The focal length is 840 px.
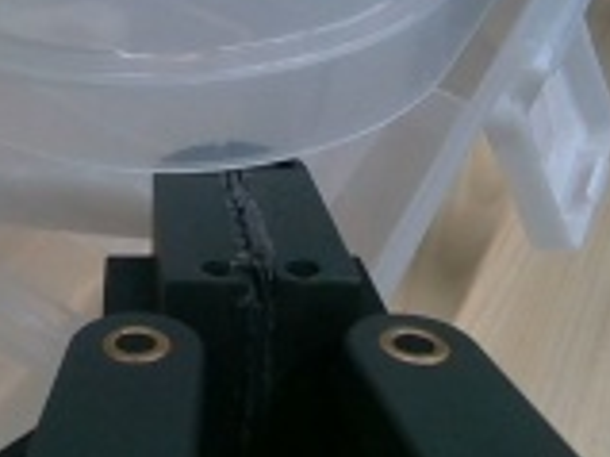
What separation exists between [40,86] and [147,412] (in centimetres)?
4.6

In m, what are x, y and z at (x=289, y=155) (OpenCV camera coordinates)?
(-0.002, -0.009, 0.103)

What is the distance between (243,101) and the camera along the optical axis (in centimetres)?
9.5

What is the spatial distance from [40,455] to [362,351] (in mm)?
29

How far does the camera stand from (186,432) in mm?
62

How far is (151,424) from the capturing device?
62mm

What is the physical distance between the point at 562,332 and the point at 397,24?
0.21m

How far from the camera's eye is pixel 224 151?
0.10 m

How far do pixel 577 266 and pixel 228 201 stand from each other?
23.9 centimetres

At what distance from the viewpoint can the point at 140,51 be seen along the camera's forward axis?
9.3 cm

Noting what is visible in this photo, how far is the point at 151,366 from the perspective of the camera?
0.224 feet

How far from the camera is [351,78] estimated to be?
0.323ft

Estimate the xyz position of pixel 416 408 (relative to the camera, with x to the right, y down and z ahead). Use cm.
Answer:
(0.8, 1.4, 6.8)

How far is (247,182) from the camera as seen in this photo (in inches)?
3.91

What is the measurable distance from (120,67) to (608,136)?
22.4 centimetres

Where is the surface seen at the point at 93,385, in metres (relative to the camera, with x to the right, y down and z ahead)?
(-0.017, 0.013, 0.066)

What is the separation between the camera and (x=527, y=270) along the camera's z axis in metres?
0.30
